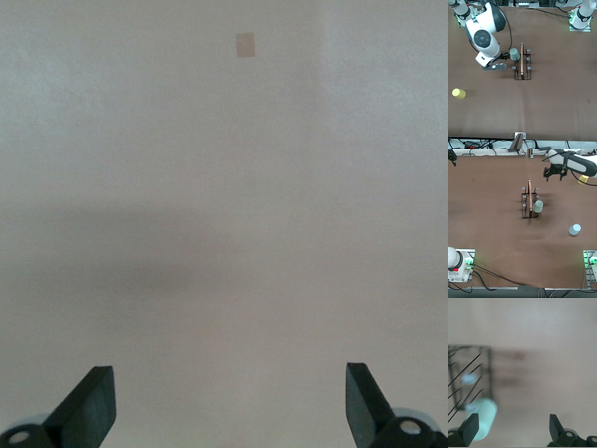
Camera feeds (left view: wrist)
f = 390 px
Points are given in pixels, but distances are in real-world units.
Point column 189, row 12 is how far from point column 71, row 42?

16.2 cm or so.

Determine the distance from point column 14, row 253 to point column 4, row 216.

It's about 5.7 cm.

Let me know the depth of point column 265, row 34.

Roughly 50.1 cm.

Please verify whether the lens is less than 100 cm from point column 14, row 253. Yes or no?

Yes.

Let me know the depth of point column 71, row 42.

About 53.2 cm.

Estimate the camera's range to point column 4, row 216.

About 59.1 cm.

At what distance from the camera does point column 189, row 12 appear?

I'd estimate 50.7 cm.

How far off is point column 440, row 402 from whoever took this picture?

Around 57.6 cm.

